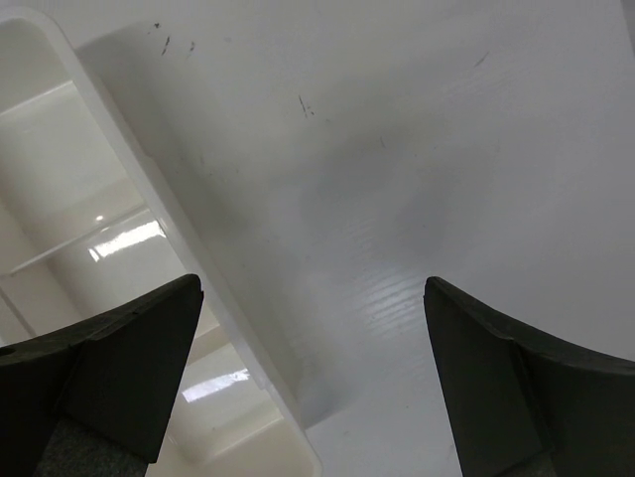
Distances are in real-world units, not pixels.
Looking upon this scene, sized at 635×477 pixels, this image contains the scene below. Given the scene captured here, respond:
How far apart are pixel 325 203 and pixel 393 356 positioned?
0.118m

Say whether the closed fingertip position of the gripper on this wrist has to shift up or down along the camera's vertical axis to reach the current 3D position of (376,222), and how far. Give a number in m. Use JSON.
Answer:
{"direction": "up", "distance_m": 0.028}

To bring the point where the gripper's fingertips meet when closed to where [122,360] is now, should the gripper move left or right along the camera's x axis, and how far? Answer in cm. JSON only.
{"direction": "left", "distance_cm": 4.4}

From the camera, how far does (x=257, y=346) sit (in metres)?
0.247

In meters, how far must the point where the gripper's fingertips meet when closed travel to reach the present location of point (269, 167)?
0.114

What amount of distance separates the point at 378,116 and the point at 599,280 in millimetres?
212

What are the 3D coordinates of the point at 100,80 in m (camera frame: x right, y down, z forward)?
(-0.126, -0.086, 0.215)

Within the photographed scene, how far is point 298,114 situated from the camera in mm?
238

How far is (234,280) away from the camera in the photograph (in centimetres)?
24.7

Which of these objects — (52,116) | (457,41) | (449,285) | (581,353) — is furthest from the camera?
(457,41)

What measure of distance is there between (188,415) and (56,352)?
0.206m

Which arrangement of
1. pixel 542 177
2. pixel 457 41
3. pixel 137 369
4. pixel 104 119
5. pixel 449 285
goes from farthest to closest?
pixel 542 177
pixel 457 41
pixel 104 119
pixel 449 285
pixel 137 369

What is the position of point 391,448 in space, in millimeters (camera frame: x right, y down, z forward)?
(48, 157, 286)

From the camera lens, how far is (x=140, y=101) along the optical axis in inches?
8.76

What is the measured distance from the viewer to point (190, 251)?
0.182 m

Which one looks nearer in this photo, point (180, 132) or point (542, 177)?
point (180, 132)

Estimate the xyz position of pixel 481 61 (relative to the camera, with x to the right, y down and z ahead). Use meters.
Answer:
(0.101, -0.114, 0.252)

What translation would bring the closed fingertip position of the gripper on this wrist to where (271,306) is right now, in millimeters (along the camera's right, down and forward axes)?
(-30, 27, 105)

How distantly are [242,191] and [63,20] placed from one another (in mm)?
132

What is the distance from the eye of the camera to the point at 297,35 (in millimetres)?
231

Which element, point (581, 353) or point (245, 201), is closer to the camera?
point (581, 353)

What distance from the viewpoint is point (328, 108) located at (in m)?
0.241

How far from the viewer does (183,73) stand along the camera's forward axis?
0.224 metres

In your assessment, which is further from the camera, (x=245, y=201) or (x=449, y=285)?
(x=245, y=201)

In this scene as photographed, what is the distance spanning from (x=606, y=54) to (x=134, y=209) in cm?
32.8

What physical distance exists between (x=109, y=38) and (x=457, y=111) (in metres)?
0.213

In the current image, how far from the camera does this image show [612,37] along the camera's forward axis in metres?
0.265
